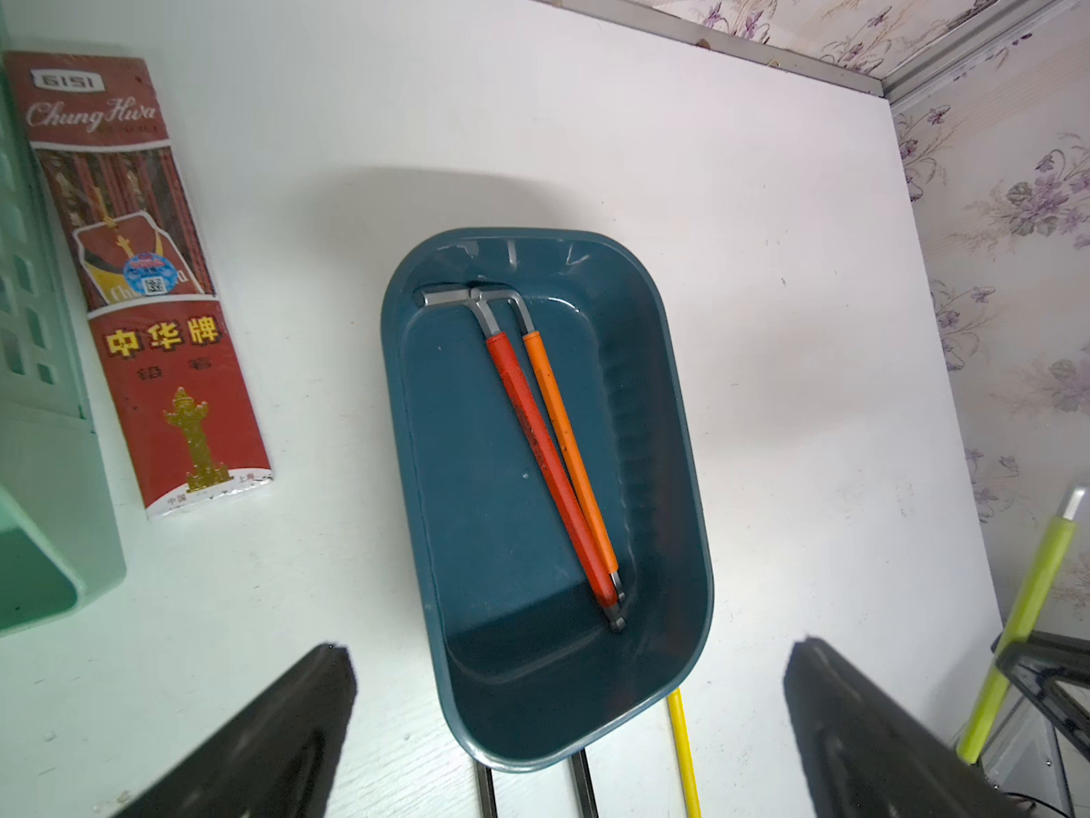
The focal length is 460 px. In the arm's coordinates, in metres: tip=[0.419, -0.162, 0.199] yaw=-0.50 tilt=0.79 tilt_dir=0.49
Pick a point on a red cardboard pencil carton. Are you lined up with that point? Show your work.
Red cardboard pencil carton: at (85, 101)
Going straight down, the gripper lands at: (434, 567)
Offset right in the image ≈ -0.151 m
Offset up in the image ≈ 0.191 m
Image right, in the arm's axes = (cos(yaw), sin(yaw)) = (cos(-0.50), sin(-0.50)) = (0.878, -0.479)
Image up, in the arm's axes = (-sin(yaw), cos(yaw)) = (0.479, 0.878)
Move = offset right × image right + offset up × image up = -0.151 × (0.878, -0.479) + 0.191 × (0.479, 0.878) = (-0.041, 0.240) m
Target = tip + move = (0.419, -0.162) + (-0.041, 0.240) = (0.378, 0.078) m
Distance to move = √((-0.041)² + 0.240²) = 0.243 m
Lined up (within 0.02 m)? 0.243 ≥ 0.02, so no
